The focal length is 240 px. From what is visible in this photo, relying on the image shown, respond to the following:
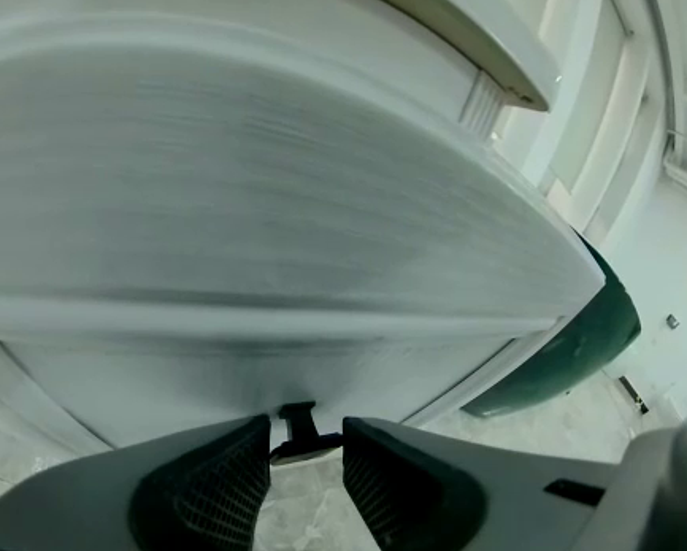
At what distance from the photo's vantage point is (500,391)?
0.64 metres

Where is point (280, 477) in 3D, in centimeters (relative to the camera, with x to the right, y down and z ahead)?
(-13.1, 45.8, 42.0)

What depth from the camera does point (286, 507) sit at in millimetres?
371

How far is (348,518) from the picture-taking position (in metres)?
0.39

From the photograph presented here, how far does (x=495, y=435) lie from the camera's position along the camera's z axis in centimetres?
78.4

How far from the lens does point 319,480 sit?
0.44 metres

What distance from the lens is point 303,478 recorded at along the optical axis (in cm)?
43.6

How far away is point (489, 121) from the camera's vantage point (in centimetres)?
21.1

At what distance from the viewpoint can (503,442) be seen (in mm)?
775

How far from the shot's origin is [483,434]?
77.0 centimetres
